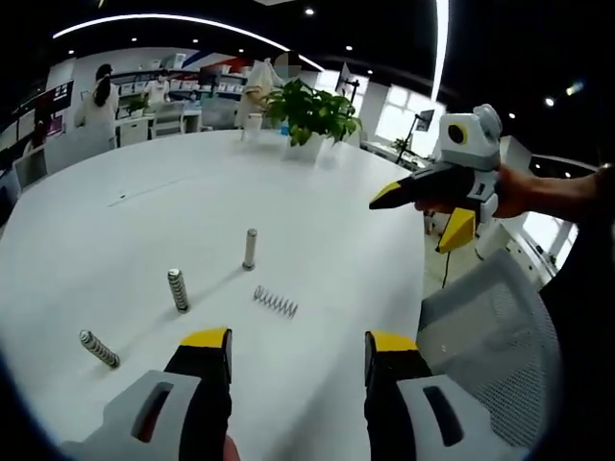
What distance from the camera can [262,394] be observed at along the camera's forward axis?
0.139 metres

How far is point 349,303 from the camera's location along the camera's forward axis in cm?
25.3

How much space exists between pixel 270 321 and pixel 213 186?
0.346 metres

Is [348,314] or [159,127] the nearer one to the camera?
[348,314]

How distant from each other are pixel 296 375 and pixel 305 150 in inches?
29.36

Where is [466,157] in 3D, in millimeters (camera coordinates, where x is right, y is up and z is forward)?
(190, 94, 165)

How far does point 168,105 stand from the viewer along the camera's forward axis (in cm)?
183.1

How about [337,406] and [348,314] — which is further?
[348,314]

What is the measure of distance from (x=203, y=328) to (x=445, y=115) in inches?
14.16

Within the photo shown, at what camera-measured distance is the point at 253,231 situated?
0.231 meters

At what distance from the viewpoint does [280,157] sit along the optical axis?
731 millimetres

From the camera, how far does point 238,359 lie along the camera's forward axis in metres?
0.161

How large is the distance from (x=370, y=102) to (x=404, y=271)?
18.877 ft

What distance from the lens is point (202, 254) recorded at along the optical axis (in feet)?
0.845

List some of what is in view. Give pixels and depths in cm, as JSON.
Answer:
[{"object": "loose spring", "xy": [275, 303], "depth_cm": 22.7}, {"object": "bare pin", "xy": [250, 247], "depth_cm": 23.9}]

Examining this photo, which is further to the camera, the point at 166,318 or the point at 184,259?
the point at 184,259

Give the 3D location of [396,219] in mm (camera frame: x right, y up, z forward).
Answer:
(260, 55, 523)

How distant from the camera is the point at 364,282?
291 millimetres
